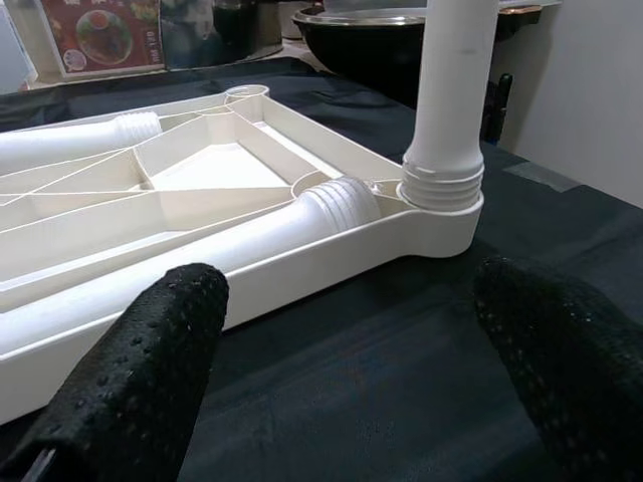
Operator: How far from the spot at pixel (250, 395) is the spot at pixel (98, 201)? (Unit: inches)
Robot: 7.2 inches
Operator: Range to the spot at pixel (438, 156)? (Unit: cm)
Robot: 23.4 centimeters
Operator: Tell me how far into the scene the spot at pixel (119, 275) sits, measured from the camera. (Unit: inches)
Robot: 7.5 inches
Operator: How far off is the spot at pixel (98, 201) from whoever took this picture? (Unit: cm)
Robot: 28.1 centimeters
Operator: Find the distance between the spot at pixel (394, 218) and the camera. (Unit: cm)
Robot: 23.1 centimeters
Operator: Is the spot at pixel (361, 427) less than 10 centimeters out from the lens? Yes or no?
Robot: no
